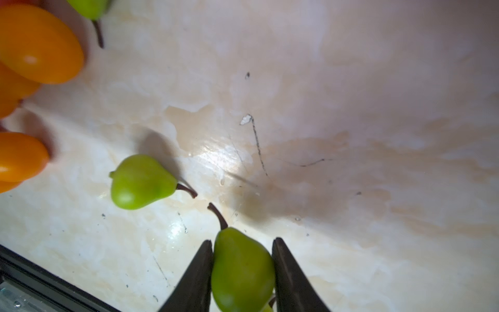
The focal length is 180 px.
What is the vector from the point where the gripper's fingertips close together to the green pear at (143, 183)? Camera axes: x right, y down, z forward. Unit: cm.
(-5.3, -3.2, 0.2)
